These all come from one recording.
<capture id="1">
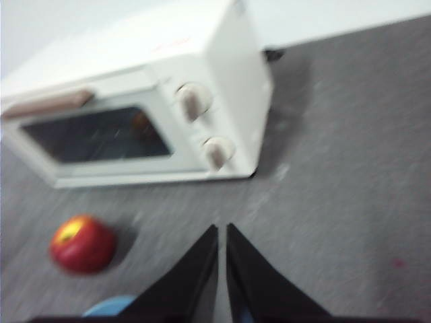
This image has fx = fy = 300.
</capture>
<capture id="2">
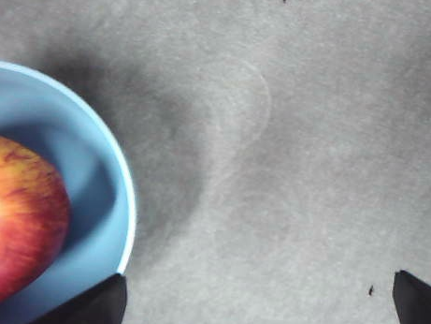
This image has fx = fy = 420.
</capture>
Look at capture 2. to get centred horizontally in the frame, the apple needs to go right.
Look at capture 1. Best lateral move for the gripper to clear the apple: right.
